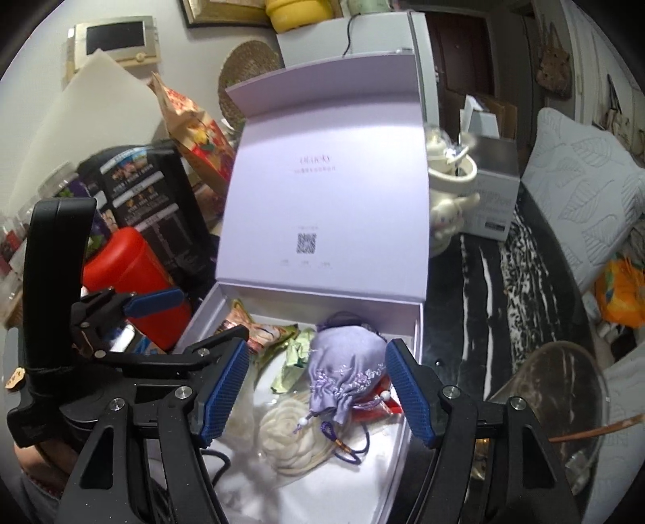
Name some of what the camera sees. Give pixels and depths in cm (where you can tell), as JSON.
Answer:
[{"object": "white figurine mug", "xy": [448, 194], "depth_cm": 22.0}, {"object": "glass bowl", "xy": [564, 403]}, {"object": "open lilac gift box", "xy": [417, 323], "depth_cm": 19.6}, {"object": "grey box", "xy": [492, 194], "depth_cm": 25.7}, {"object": "red container", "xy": [129, 266], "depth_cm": 21.4}, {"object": "brown snack packet", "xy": [258, 333], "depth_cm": 23.3}]

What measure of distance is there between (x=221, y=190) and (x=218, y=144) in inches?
2.57

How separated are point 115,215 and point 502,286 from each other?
51.1cm

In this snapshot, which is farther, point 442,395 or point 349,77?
point 349,77

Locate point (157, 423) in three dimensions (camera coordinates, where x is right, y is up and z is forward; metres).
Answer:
(-0.055, -0.051, 0.061)

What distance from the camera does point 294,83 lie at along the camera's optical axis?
0.221m

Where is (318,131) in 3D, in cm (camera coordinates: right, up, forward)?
(0.2, 15.7, 23.9)

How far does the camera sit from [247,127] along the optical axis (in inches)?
10.89

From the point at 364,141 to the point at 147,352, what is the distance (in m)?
0.321

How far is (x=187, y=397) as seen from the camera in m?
0.070

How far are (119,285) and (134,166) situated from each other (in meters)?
0.156

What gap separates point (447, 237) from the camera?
0.255 meters

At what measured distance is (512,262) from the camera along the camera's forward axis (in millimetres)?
267

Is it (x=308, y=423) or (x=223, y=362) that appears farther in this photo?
(x=308, y=423)

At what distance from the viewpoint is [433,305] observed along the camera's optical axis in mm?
256

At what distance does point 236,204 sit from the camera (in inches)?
10.57

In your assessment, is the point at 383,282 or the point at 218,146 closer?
the point at 383,282

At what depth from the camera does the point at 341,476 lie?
0.507 ft
